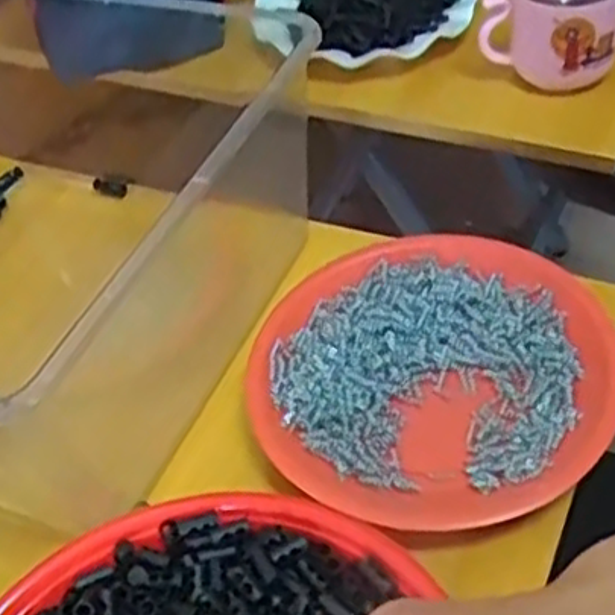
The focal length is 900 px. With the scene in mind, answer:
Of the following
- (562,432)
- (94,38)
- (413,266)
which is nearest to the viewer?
(562,432)

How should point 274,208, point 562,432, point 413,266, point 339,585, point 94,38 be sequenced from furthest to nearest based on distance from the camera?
1. point 94,38
2. point 274,208
3. point 413,266
4. point 562,432
5. point 339,585

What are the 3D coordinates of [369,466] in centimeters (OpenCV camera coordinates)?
(3.2, 8.2, 46.3)

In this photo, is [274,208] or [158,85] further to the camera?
[158,85]

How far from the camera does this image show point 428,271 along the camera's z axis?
1.757 feet

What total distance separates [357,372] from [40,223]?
0.28m

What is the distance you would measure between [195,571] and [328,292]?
7.25 inches

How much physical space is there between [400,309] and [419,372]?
3.9cm

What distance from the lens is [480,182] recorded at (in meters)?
1.37

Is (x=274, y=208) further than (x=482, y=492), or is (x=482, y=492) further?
(x=274, y=208)

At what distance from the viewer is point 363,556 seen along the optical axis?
16.18 inches

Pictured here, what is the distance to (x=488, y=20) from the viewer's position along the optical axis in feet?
2.18

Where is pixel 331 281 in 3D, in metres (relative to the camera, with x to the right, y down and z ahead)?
(0.015, -0.015, 0.538)

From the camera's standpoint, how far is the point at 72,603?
1.375 feet

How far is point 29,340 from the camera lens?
0.57 metres

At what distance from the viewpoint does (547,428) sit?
1.501ft

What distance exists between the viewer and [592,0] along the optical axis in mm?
621

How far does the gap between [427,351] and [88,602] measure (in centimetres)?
21.8

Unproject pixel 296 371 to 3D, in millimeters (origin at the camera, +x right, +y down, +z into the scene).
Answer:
(-6, 35, 495)

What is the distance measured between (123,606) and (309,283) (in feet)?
0.69

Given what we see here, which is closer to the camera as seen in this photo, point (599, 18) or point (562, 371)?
point (562, 371)

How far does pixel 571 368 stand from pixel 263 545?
18.8cm

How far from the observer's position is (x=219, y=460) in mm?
498
